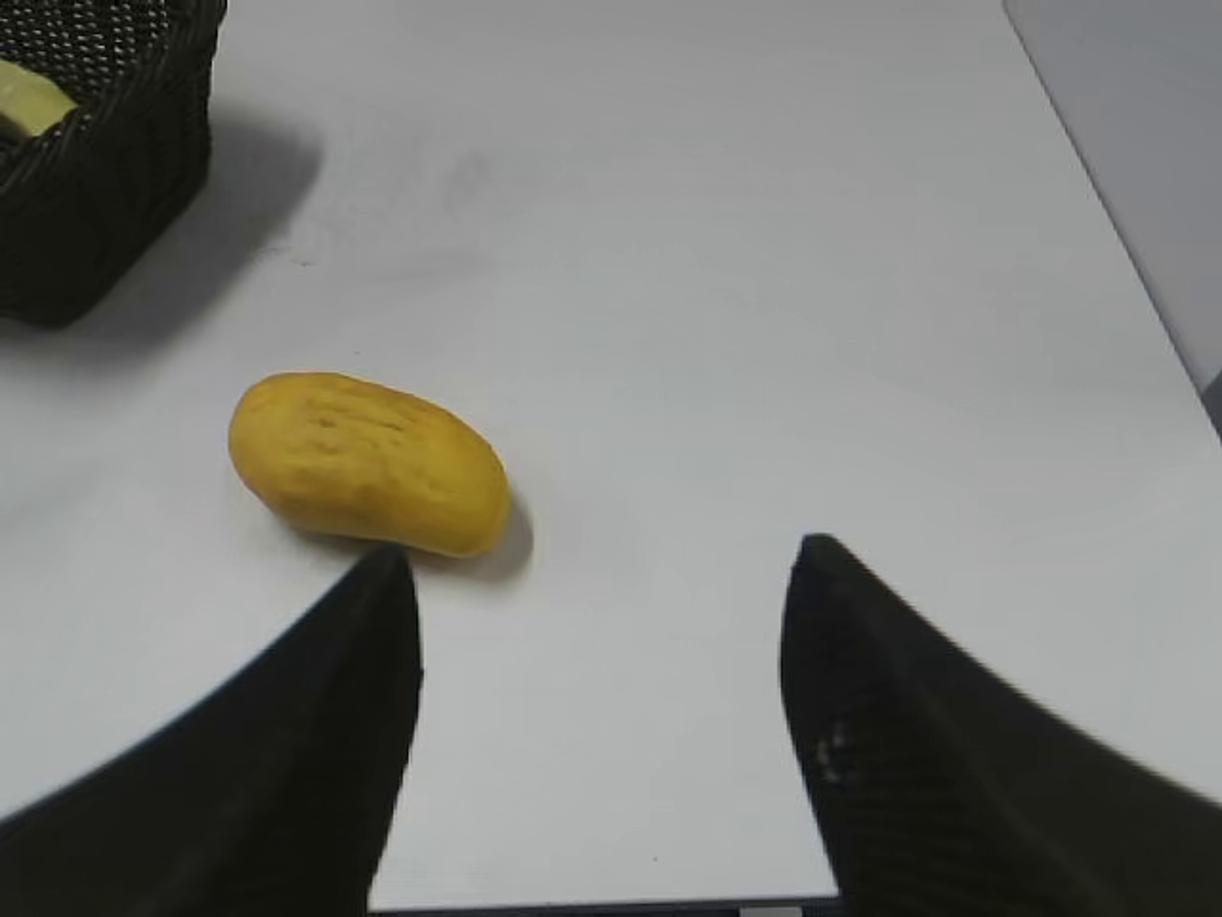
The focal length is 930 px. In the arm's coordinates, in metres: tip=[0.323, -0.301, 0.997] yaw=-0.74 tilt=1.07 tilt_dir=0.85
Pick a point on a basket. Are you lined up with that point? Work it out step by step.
Basket: at (90, 190)
Where the gripper would land if lowered straight down: below the picture
Error right in the picture ≈ -0.217 m
Error up in the picture ≈ 0.273 m
Picture right, in the arm's axes = (cos(yaw), sin(yaw)) = (cos(-0.74), sin(-0.74)) = (0.738, -0.674)
Picture up, in the arm's axes = (-sin(yaw), cos(yaw)) = (0.674, 0.738)
Move = error right × picture right + error up × picture up = -0.217 × (0.738, -0.674) + 0.273 × (0.674, 0.738) = (0.024, 0.348) m
New position = tip + move = (0.323, -0.301) + (0.024, 0.348) = (0.347, 0.047) m
Distance to move = √(0.024² + 0.348²) = 0.349 m
Lined up (within 0.02 m)? 0.349 ≥ 0.02, so no
